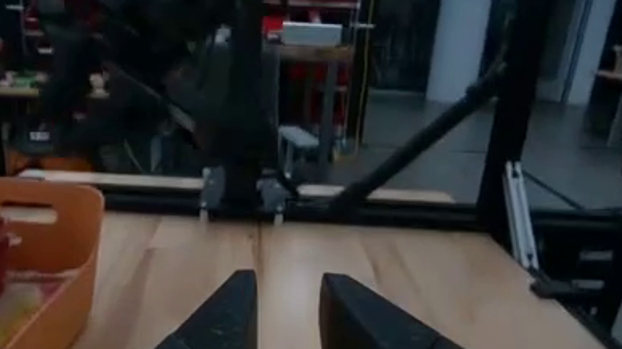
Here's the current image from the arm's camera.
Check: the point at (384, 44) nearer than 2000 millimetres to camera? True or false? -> False.
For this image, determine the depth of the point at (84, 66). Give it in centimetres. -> Somewhere near 38.2 centimetres.
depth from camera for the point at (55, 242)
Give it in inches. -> Its depth is about 18.4 inches.
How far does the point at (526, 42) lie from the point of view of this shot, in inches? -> Estimated at 29.2 inches.
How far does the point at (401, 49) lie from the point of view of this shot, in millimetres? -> 5265 millimetres, roughly.
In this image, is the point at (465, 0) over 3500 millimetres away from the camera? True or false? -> True.
